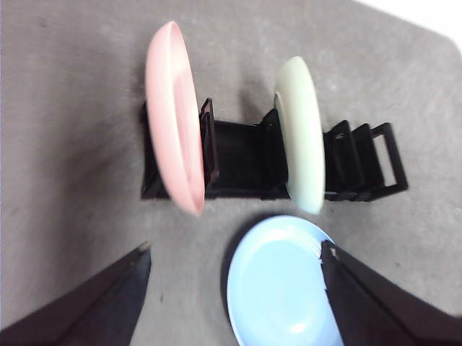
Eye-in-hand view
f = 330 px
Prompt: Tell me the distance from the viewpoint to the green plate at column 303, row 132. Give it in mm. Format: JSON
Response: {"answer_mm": 332}

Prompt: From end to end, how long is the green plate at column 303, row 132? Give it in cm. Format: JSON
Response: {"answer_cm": 18.0}

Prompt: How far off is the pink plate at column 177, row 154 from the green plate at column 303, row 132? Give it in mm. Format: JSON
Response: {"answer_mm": 135}

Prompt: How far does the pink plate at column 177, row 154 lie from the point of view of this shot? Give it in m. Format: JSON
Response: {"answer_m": 0.269}

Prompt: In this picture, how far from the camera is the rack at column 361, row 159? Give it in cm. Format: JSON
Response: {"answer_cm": 54.1}

